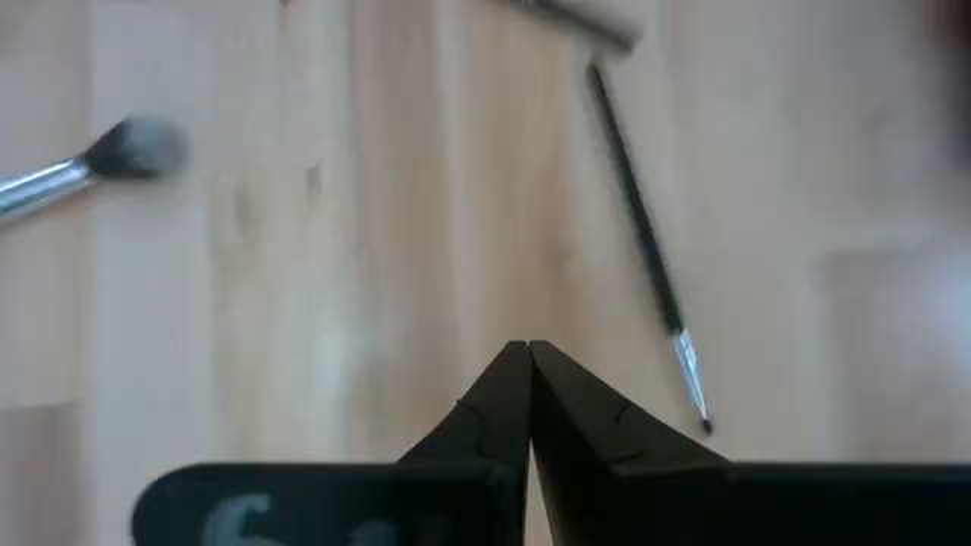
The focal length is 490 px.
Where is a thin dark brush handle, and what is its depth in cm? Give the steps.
Pixel: (612, 128)
Opposite edges: (592, 65), (676, 332)
Apparent size = sqrt((676 - 592)^2 + (332 - 65)^2) = 280 px
Actual size ≈ 10.4 cm
Distance from the camera = focal length * actual size / apparent size = 490 * 10.4 / 280 = 18.2 cm
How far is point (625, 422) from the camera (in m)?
0.068
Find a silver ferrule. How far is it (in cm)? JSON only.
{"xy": [28, 191], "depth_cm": 17.1}
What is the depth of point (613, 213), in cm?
17.8
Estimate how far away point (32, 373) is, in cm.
16.6
